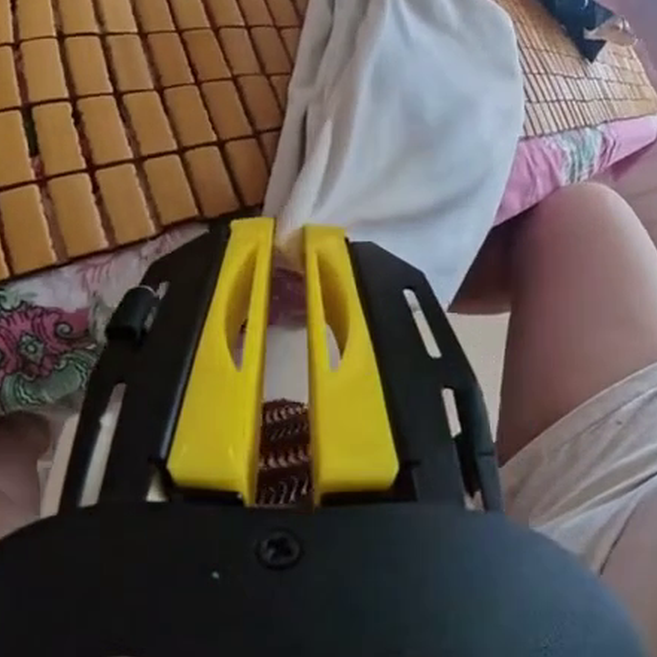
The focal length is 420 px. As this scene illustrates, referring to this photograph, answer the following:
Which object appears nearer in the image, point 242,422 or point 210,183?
point 242,422

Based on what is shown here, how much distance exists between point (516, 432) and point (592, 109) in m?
0.516

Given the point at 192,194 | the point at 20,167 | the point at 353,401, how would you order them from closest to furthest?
the point at 353,401, the point at 20,167, the point at 192,194

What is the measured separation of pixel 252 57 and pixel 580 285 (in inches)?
14.00

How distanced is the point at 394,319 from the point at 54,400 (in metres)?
0.190

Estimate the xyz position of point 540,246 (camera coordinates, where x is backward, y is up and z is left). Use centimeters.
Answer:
(-42.7, 8.0, -23.4)

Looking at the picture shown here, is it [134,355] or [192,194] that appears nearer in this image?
[134,355]

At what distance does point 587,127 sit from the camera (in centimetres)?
50.6

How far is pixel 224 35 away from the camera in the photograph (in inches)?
8.11

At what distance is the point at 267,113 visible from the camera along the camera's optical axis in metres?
0.221

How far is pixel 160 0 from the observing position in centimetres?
18.3

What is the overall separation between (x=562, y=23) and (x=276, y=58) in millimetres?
608

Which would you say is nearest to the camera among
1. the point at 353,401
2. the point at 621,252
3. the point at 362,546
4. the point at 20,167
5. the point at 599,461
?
the point at 362,546

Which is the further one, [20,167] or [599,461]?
[599,461]

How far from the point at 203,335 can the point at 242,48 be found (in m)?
0.214

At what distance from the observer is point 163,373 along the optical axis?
0.253 ft

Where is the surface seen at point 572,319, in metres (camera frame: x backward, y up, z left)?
(-0.360, -0.002, -0.227)

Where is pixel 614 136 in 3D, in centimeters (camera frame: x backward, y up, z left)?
(-57.9, 29.6, -50.5)

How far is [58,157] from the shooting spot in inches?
6.31

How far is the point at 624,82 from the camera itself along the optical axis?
68.5 cm

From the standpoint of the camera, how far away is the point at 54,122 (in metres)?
0.157

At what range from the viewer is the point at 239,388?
0.257 feet

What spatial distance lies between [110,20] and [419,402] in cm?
24.2
